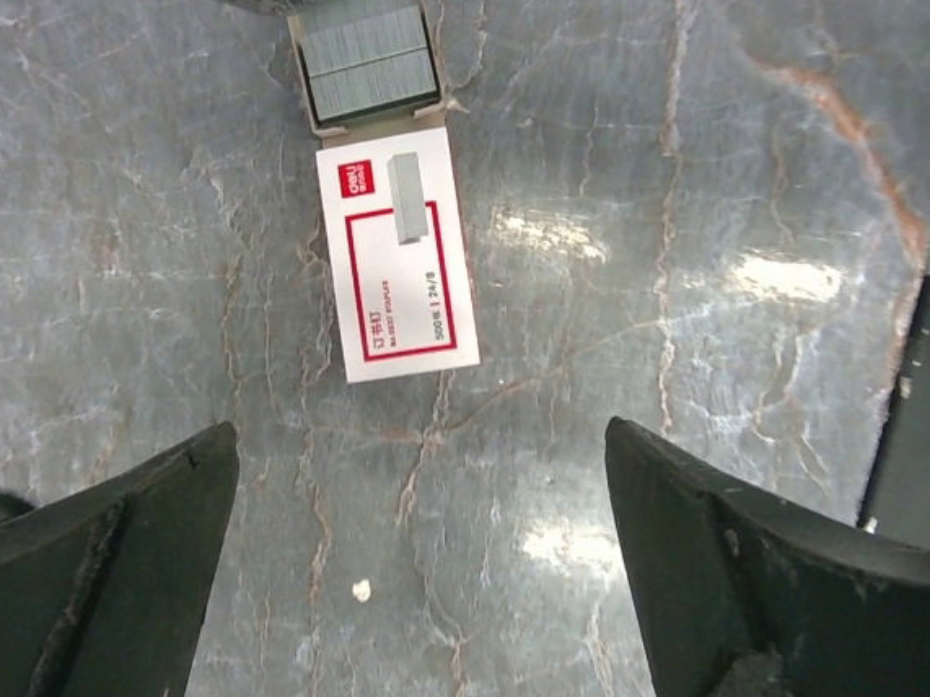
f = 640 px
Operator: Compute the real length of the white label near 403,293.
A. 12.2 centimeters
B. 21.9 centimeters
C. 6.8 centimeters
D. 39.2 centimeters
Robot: C
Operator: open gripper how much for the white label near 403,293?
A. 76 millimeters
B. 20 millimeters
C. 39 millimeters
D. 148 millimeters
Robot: C
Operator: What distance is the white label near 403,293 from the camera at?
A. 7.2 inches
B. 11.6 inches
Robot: A
